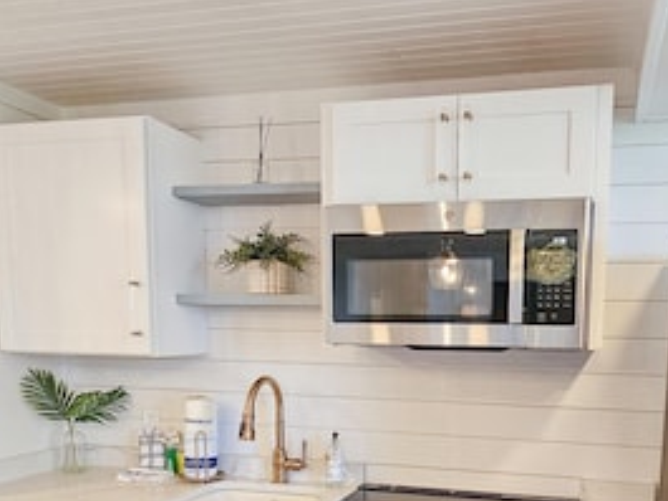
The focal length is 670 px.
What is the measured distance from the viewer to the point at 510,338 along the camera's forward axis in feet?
6.17

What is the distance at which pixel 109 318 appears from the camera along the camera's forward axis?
8.15 feet

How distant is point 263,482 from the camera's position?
8.15ft

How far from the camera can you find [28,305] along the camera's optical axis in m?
2.62

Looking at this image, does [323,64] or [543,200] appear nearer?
[543,200]

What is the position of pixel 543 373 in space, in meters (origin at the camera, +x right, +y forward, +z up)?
(0.73, 2.19, -0.43)

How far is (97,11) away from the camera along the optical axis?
2191 millimetres

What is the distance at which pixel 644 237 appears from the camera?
214 cm

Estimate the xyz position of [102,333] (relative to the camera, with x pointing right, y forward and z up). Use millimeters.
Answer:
(-785, 2492, -320)

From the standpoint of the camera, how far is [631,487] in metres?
2.05

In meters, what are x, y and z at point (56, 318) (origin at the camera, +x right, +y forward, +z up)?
(-0.95, 2.56, -0.27)

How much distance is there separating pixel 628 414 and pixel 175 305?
1652 mm

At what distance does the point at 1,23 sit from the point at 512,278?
5.47 ft

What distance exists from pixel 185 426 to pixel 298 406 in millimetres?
444

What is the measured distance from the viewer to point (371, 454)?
2.41 meters

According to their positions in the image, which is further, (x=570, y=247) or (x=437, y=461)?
(x=437, y=461)

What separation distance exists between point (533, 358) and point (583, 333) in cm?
41

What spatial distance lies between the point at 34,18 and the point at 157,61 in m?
0.38

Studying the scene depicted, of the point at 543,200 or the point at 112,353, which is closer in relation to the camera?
the point at 543,200

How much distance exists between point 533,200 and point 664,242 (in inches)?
21.8

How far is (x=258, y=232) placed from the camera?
2.67 meters
